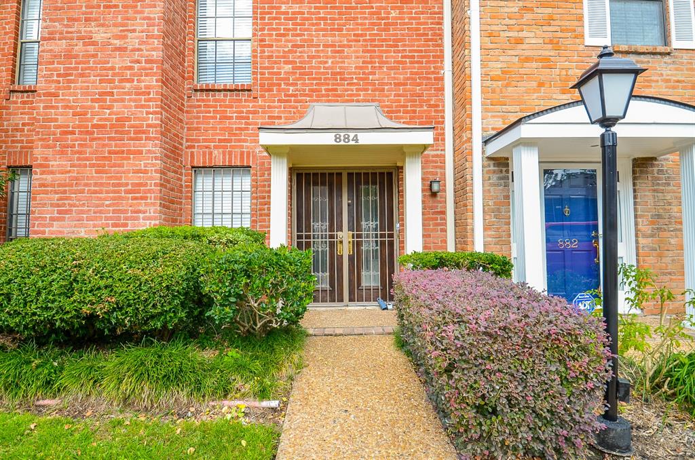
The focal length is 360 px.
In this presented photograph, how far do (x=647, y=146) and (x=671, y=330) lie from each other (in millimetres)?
3631

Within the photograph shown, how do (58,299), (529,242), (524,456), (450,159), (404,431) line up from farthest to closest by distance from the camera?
(450,159) > (529,242) > (58,299) > (404,431) > (524,456)

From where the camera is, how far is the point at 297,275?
140 inches

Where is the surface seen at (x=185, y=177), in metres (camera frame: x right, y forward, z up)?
(-2.88, 6.45, 0.94)

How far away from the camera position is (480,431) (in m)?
2.23

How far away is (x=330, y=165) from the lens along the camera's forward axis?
21.0 ft

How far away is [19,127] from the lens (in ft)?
20.4

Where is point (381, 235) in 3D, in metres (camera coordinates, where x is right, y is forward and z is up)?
(0.61, 6.56, -0.09)

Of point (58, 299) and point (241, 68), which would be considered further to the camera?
point (241, 68)

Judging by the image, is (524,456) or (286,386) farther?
(286,386)

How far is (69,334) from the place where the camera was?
3.60 m

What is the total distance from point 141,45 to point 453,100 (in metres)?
5.28

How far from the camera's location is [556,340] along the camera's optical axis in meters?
2.18

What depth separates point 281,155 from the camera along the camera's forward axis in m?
5.39

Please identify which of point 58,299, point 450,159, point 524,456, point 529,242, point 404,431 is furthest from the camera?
point 450,159

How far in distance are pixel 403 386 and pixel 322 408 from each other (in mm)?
792

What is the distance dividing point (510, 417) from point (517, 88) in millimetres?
5395

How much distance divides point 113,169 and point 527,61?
6.94 m

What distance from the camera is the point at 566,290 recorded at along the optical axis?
5.80m

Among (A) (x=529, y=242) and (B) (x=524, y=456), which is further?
(A) (x=529, y=242)

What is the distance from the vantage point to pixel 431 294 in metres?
2.93

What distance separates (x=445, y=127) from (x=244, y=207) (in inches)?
153

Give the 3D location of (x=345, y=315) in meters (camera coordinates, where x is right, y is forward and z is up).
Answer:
(-0.04, 5.55, -1.31)
